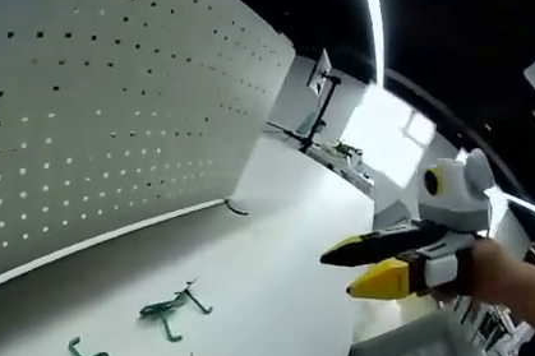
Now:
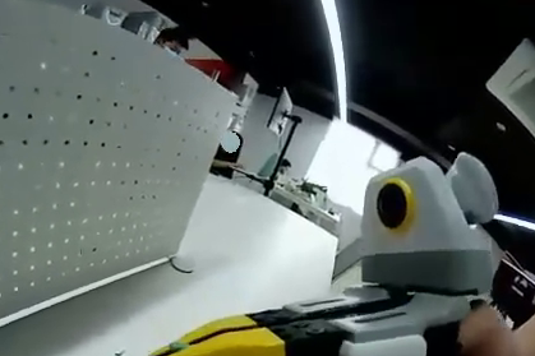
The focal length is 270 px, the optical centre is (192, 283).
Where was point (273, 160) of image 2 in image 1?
[312, 118]
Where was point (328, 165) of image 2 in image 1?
[363, 129]
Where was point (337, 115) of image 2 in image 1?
[374, 81]
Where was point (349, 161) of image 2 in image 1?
[384, 127]
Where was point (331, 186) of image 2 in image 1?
[365, 150]
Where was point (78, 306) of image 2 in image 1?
[143, 238]
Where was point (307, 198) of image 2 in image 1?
[342, 159]
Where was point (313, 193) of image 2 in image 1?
[349, 155]
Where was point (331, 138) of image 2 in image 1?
[367, 103]
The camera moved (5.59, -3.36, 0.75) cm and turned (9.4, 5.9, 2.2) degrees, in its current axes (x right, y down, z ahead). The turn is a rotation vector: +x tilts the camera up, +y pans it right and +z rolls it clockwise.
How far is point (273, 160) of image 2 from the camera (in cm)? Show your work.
Match in image 1: (312, 118)
Lens distortion: too large to triangulate
Depth by eye ≈ 194.7 cm
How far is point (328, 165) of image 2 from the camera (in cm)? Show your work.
Match in image 1: (363, 129)
Lens distortion: too large to triangulate
Depth by eye ≈ 426.7 cm
